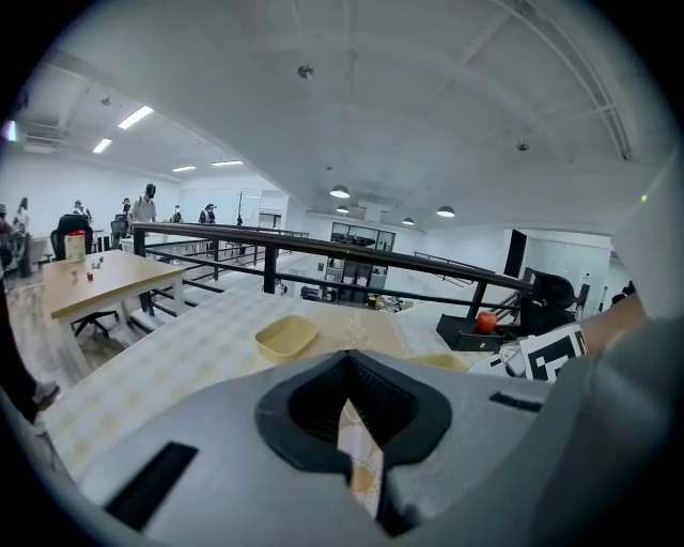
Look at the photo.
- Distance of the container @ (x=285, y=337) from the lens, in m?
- About 0.425 m.
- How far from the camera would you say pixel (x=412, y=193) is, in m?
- About 5.028 m.
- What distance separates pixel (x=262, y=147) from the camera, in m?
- About 2.256 m.
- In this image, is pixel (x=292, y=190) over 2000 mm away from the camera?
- Yes.
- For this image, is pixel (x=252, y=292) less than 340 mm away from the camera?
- No.
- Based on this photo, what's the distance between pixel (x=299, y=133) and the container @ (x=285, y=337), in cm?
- About 391.7 cm.
